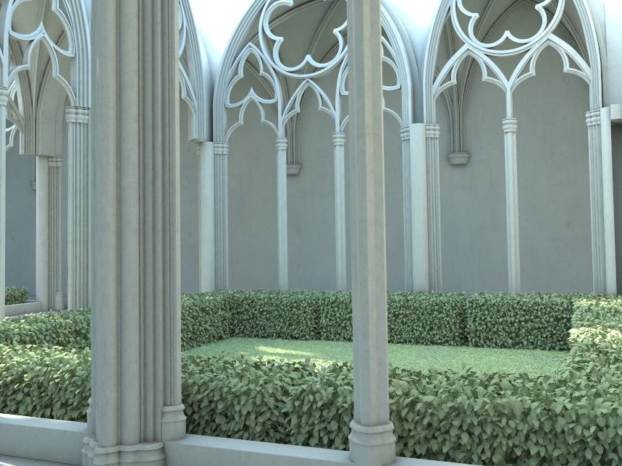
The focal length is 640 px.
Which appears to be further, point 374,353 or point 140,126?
point 140,126

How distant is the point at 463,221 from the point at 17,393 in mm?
12447

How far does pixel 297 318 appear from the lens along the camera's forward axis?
39.8 feet

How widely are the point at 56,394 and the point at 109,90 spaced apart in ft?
8.13

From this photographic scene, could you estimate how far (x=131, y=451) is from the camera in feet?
13.4

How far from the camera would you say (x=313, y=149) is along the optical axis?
57.7ft

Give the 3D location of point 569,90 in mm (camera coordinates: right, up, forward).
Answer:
(6137, 3377, 15008)

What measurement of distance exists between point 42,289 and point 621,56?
43.8ft

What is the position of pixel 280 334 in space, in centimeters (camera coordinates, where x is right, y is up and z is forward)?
(-57, -191, 1216)

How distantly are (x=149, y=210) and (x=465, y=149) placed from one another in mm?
12886

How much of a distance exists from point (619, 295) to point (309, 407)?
737cm

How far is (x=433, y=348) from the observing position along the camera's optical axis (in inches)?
421

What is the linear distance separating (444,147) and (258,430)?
12924mm

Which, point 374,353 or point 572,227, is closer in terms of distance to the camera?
point 374,353

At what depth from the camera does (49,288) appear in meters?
15.6

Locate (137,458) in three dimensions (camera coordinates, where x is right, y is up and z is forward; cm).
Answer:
(-109, -142, 410)

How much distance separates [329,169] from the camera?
17391 mm

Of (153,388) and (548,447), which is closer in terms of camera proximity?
(548,447)

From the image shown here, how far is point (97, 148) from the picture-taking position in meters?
4.25

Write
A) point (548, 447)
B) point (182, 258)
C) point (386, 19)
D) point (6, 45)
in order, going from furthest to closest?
point (182, 258)
point (386, 19)
point (6, 45)
point (548, 447)

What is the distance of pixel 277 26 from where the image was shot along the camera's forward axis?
16436 millimetres

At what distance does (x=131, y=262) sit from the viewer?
415 cm

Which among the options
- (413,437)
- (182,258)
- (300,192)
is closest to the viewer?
(413,437)
